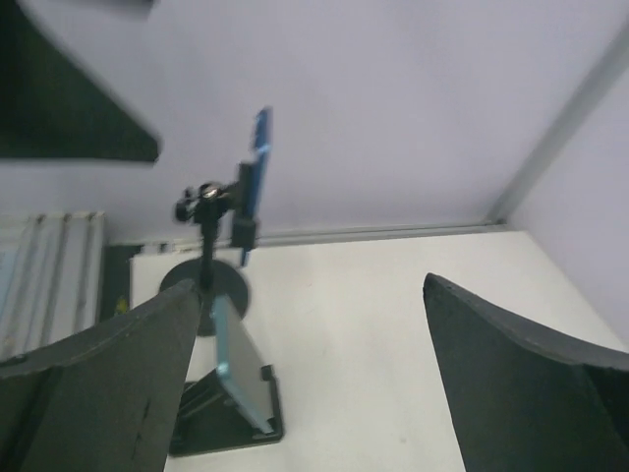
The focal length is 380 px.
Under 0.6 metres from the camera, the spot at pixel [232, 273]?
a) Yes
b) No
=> a)
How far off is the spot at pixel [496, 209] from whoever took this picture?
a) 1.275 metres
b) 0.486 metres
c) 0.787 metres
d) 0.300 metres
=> c)
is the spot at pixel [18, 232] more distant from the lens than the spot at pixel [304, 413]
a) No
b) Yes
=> b)
